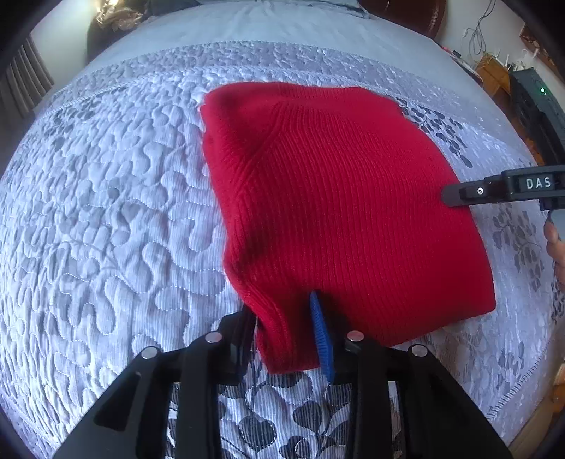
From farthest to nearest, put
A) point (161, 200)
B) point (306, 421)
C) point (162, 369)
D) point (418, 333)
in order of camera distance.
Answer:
point (161, 200) > point (418, 333) > point (306, 421) > point (162, 369)

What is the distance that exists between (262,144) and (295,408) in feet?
0.562

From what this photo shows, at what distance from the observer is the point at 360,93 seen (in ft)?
0.689

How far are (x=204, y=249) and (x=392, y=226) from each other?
128 millimetres

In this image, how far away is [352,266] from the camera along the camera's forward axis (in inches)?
4.90

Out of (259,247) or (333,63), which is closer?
(259,247)

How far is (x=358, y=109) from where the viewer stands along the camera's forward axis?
0.618 ft

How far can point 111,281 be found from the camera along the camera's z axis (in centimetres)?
11.6

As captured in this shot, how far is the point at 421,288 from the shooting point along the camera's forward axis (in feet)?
0.405

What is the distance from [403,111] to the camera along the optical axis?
0.260 meters

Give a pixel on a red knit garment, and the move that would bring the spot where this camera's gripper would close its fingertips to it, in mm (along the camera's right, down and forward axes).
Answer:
(335,211), offset (34, -52, 0)

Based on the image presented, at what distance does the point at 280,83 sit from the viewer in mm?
196

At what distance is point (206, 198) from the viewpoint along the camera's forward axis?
156mm

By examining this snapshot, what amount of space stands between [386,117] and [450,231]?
0.449 ft

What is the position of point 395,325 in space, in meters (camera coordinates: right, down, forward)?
(0.073, 0.055, 0.119)

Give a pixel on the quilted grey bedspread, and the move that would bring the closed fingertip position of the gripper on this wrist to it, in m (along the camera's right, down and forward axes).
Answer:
[105,211], offset (-0.147, -0.059, 0.005)

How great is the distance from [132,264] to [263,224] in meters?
0.097

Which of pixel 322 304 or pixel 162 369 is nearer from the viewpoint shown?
pixel 162 369

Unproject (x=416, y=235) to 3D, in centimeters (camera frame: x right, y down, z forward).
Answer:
(9.5, -0.4, 13.3)
